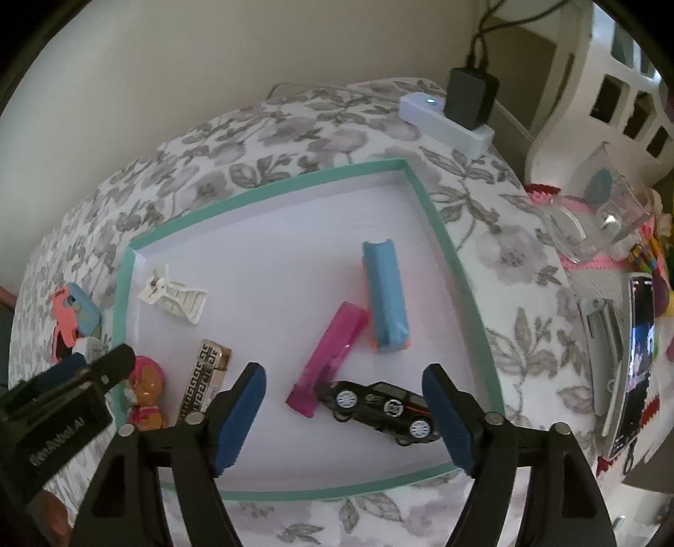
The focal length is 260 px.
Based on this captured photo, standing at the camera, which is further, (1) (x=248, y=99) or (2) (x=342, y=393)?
(1) (x=248, y=99)

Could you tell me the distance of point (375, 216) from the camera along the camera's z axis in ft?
0.691

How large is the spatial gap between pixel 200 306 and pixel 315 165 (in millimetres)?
177

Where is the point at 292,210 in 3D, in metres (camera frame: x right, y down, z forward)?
(-0.044, -0.078, 0.221)

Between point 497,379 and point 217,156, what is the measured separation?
0.377m

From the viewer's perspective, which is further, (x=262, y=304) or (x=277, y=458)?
(x=262, y=304)

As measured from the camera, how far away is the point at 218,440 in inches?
2.46

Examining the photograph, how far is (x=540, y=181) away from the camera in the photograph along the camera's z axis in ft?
0.705

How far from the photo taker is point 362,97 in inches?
11.62

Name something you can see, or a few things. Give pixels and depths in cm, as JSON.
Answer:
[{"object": "black plug", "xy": [470, 99], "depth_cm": 17.8}, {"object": "white power strip", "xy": [442, 120], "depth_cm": 22.2}]

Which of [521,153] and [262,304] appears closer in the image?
[262,304]

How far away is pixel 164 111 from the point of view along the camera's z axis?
11.84 inches

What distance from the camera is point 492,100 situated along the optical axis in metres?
0.177

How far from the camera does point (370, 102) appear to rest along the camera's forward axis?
0.288m

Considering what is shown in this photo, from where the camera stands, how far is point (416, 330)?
0.174 m

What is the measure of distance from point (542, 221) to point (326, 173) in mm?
219

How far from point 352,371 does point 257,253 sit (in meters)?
0.124

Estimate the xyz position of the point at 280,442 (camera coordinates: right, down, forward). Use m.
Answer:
(-0.042, 0.101, 0.156)
